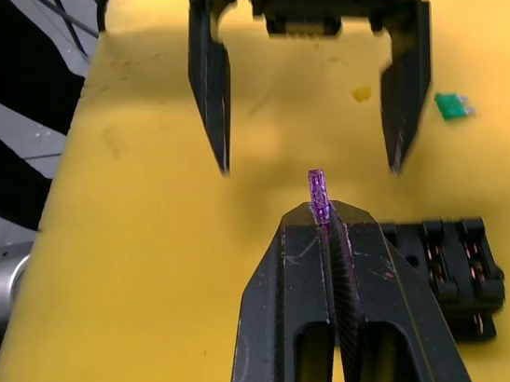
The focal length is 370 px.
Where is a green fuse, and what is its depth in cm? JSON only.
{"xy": [453, 105], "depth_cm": 20.2}
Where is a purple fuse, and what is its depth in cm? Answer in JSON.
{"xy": [317, 192], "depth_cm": 10.5}
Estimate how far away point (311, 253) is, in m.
0.071
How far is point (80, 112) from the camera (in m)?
0.249
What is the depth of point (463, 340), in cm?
13.6
